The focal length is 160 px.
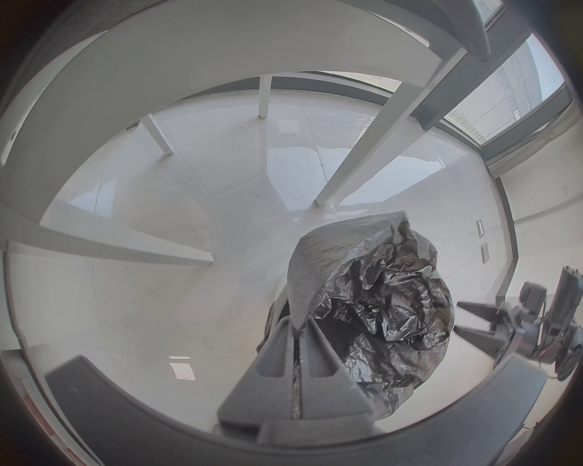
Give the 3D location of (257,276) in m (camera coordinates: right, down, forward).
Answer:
(-0.082, 0.102, 0.366)

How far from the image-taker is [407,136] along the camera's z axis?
0.593 metres

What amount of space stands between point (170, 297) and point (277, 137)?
0.548 metres

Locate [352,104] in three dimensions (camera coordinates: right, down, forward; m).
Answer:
(0.278, -0.589, 0.560)

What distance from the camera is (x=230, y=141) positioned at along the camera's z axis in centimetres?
42.0

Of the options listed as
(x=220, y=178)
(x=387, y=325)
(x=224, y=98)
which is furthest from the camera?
(x=224, y=98)

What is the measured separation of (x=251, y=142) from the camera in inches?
16.96

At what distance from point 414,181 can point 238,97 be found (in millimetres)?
773

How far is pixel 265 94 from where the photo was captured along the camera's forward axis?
1.226ft

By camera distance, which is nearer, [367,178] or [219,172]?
[219,172]

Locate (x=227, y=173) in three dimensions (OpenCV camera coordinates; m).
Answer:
(-0.178, -0.168, 0.400)

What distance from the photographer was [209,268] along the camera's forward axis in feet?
1.146

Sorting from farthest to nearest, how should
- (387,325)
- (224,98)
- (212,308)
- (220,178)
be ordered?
(224,98), (220,178), (212,308), (387,325)

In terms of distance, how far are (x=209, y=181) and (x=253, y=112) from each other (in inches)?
11.94

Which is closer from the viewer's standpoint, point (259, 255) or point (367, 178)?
point (259, 255)

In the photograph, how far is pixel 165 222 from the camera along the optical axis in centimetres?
34.7

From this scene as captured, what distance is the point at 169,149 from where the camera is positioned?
36.0cm

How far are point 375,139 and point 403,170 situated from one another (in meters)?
0.499

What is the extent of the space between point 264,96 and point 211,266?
20.09 inches

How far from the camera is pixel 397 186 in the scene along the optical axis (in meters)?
0.504

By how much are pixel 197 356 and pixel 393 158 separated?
0.927 metres

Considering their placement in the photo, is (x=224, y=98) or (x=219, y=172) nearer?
(x=219, y=172)

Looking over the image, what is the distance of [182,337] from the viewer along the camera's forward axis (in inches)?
11.88
